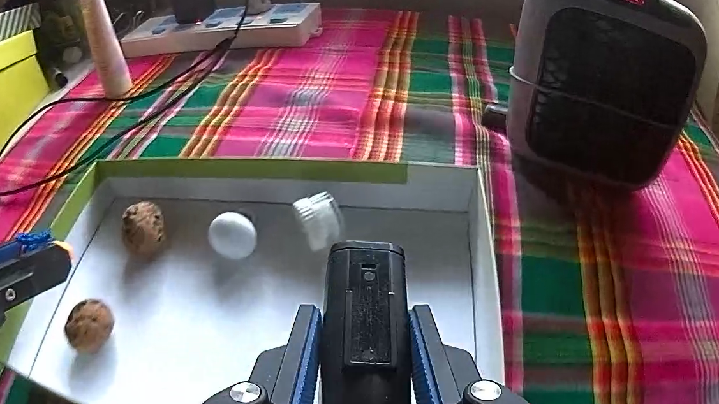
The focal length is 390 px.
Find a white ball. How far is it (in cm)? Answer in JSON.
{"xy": [233, 232], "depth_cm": 19.0}
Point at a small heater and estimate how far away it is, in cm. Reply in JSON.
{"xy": [608, 57], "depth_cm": 16.6}
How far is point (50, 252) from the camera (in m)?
0.131
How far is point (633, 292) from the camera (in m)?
0.178
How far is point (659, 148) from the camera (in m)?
0.183
